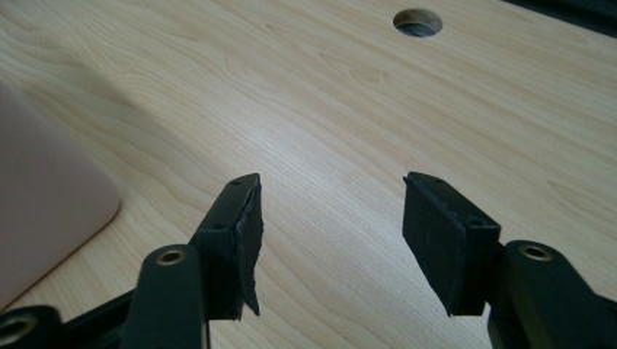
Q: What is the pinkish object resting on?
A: On the wood-grain tabletop
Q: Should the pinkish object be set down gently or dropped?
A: Gently
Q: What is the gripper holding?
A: Nothing
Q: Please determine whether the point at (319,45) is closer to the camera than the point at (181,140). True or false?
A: false
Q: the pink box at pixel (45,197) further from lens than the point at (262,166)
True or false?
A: false
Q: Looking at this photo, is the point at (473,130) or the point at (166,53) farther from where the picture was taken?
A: point at (166,53)
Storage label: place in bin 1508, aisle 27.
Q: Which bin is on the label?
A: The label says bin 1508.
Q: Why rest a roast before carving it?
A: Resting helps the meat keep its juices when it is cut.
